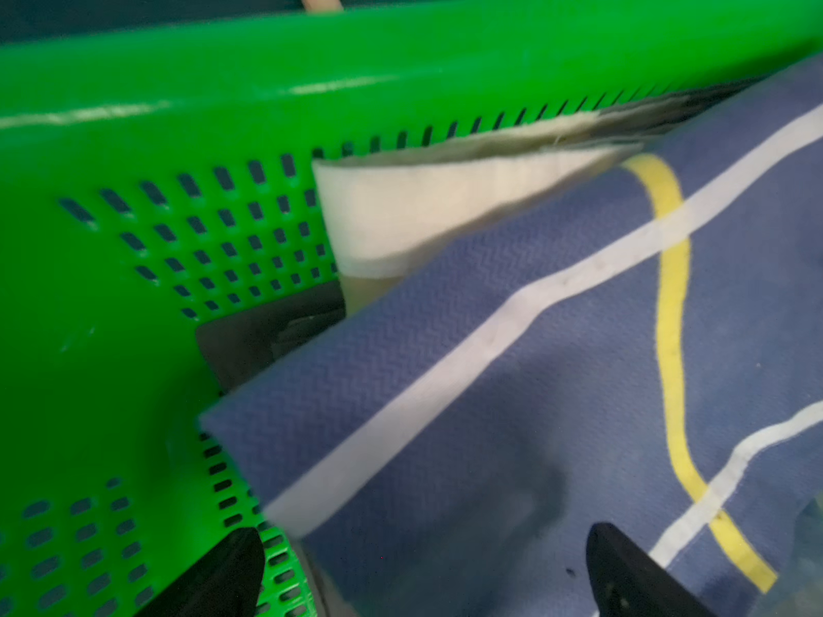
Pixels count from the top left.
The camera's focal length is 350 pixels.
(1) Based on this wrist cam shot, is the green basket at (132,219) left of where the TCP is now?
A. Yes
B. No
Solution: A. Yes
